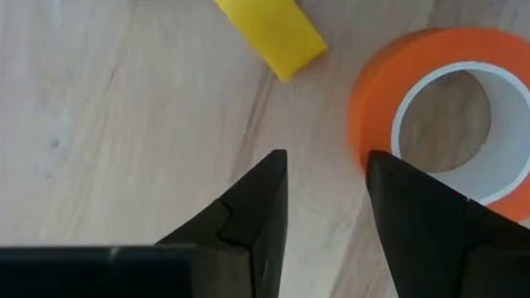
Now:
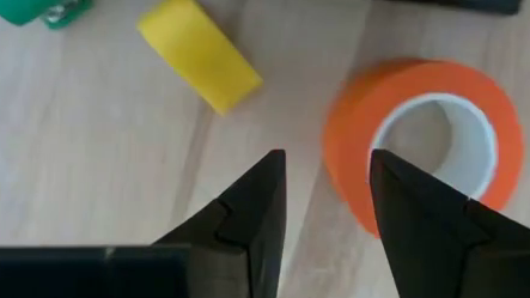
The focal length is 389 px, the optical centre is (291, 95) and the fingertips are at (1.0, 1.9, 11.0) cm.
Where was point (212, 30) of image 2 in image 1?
out of view
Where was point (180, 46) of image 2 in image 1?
[244, 5]
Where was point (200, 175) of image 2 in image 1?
[258, 143]
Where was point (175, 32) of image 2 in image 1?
out of view
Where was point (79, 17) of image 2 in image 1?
out of view
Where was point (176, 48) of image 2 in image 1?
[241, 7]
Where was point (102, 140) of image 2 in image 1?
[164, 106]
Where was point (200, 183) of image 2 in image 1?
[258, 152]
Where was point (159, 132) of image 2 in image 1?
[220, 98]
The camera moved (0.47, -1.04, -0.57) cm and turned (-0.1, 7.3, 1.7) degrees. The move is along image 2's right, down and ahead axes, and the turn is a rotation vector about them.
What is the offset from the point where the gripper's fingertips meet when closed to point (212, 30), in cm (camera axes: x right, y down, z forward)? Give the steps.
Match in image 1: out of view, so can't triangulate
Depth by eye ~ 10.9 cm
Right of the camera = (x - centre x) * depth / focal length = (212 - 291) * 10.9 / 389 = -2.2 cm
Down from the camera = (y - centre y) * depth / focal length = (30 - 95) * 10.9 / 389 = -1.8 cm
From the fingertips = (right, down, depth) - fingertips = (-2.2, -1.8, 10.9) - (1.0, 1.9, 11.0) = (-3.2, -3.7, -0.1) cm
Would closing now pinch that exact spot? no
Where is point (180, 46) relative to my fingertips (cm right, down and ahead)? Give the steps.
Match in image 1: (244, 5)
Lens distortion: small
Corrected for the turn = (244, 5) rotated by (0.1, -7.3, -1.7) degrees = (190, 4)
Parallax in y = 4 - 46 = -42 px
Pixels from centre = 4 - 95 = -91 px
Depth = (focal length * move down - pixels from centre * move ahead) / parallax = (389 * (-1.04) - (-91) * (-0.57)) / (-42) = (-404.56 - 51.87) / (-42) = -456.43 / (-42) = 10.9 cm
Right of the camera = (x - centre x) * depth / focal length = (180 - 291) * 10.9 / 389 = -3.1 cm
Down from the camera = (y - centre y) * depth / focal length = (46 - 95) * 10.9 / 389 = -1.4 cm
From the fingertips = (right, down, depth) - fingertips = (-3.1, -1.4, 10.9) - (1.0, 1.9, 11.0) = (-4.1, -3.3, -0.1) cm
Would closing now pinch that exact spot? no
